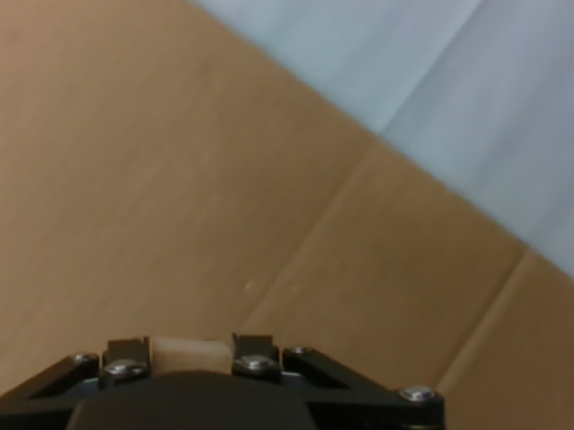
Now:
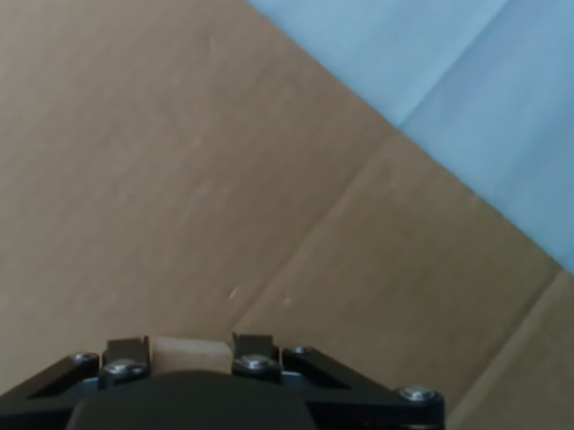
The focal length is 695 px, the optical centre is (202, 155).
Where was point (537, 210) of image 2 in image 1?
[503, 199]
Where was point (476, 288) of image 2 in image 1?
[454, 271]
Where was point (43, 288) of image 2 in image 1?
[79, 296]
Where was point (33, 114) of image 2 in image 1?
[60, 144]
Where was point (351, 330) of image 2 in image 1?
[349, 314]
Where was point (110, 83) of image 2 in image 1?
[126, 113]
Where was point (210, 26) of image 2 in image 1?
[210, 58]
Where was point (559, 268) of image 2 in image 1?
[525, 248]
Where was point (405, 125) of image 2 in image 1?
[385, 132]
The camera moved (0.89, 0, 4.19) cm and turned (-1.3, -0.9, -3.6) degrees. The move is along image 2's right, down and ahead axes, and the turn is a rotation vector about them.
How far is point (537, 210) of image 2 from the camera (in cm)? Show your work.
Same point in image 1: (503, 199)
Lens distortion: small
Corrected for the turn = (503, 199) rotated by (1.3, 0.9, 3.6) degrees = (513, 203)
Disparity in x = 513 - 537 = -24 px
Pixels from centre = 513 - 202 = 311 px
Depth = (focal length * move right - pixels from centre * move ahead) / disparity = (695 * 0.89 - 311 * 4.19) / (-24) = (618.55 - 1303.09) / (-24) = -684.54 / (-24) = 28.5 cm
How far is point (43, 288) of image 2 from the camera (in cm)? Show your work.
Same point in image 1: (79, 296)
Lens distortion: small
Corrected for the turn = (79, 296) rotated by (1.3, 0.9, 3.6) degrees = (83, 272)
Disparity in x = 83 - 43 = 40 px
Pixels from centre = 83 - 202 = -119 px
Depth = (focal length * move right - pixels from centre * move ahead) / disparity = (695 * 0.89 - (-119) * 4.19) / 40 = (618.55 - (-498.61)) / 40 = 1117.16 / 40 = 27.9 cm
